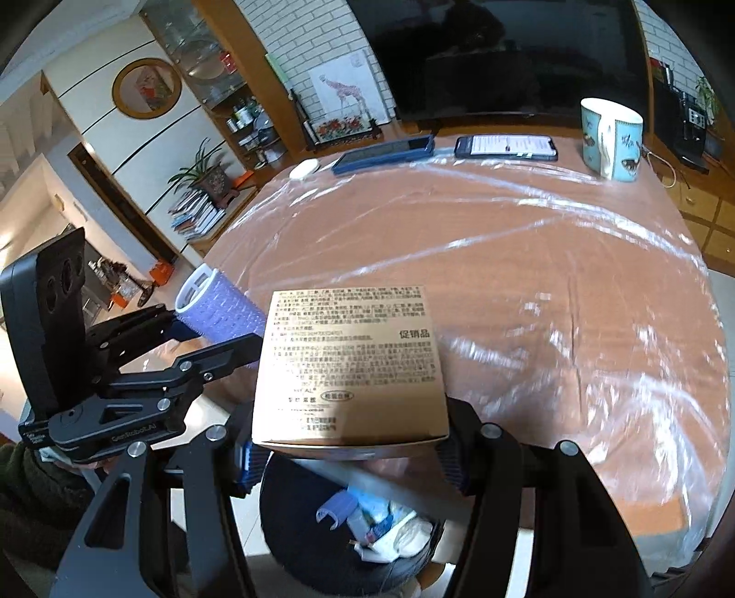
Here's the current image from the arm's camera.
Looking through the camera, the roller at (x=221, y=313) is about 136 millimetres away.
The z-distance from the camera to the spot at (x=408, y=76) is 892 millimetres.
A straight line from the tan cardboard box at (x=349, y=364) to the roller at (x=221, y=313) would be 87 millimetres long.
The camera's distance to the spot at (x=235, y=110) is greater than its distance to the dark trash bin at (x=294, y=543) by 1307 millimetres.
Along the viewing axis, the spot at (x=358, y=178) lies beyond the spot at (x=551, y=190) by 159 millimetres.
The spot at (x=581, y=300) and the tan cardboard box at (x=349, y=364) differ in depth, and the closer of them is the tan cardboard box at (x=349, y=364).
In this image, the depth of the spot at (x=522, y=277) is roughly 188 millimetres.
